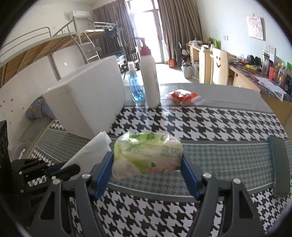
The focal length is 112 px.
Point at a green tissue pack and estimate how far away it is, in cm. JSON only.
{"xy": [147, 155], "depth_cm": 10.3}
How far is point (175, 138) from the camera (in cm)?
11.3
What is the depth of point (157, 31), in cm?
260.9
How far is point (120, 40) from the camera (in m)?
2.576
